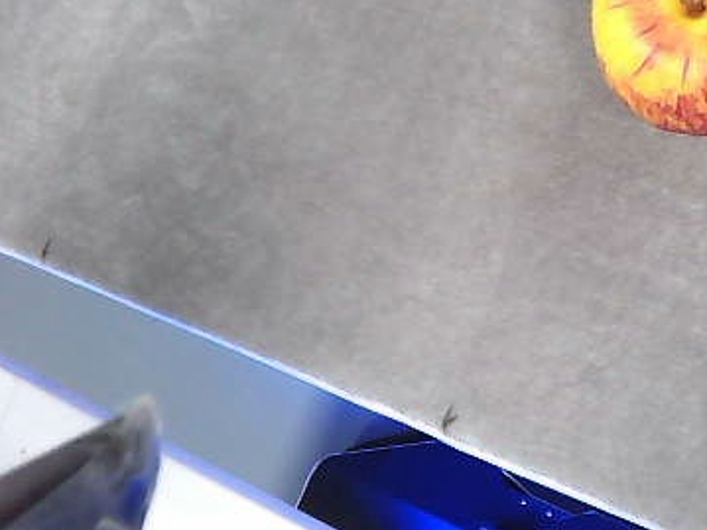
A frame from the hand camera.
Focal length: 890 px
If I'm looking through this camera, how far away is point (36, 473) (m)? Roughly is fine.
=> Approximately 0.11 meters.
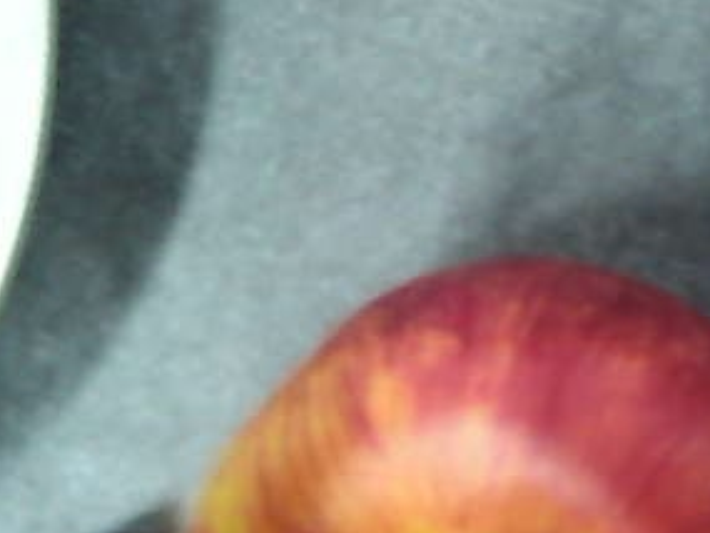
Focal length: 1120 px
If I'm looking through this camera, how far away is point (556, 110) (m)? Roughly is fine.
=> Approximately 0.16 meters.
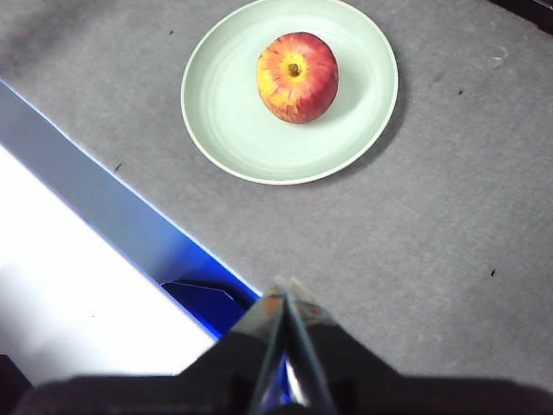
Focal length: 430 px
If I'm looking through this camera, how far away is point (464, 92) (m)? Roughly is fine.
=> Approximately 0.39 meters.
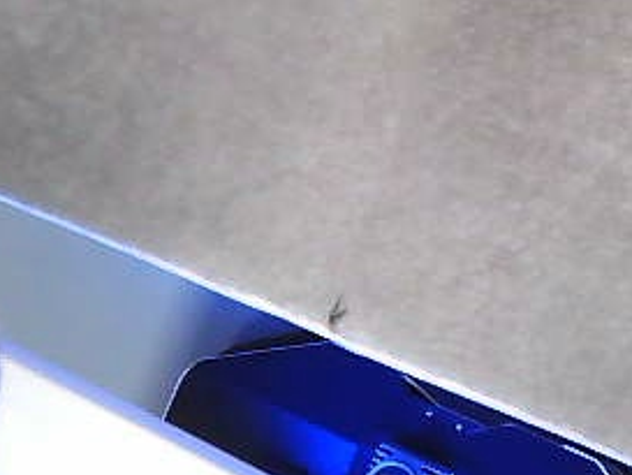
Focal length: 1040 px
If I'm looking through this camera, how far away is point (311, 367) (m)? Roughly is fine.
=> Approximately 1.04 meters.
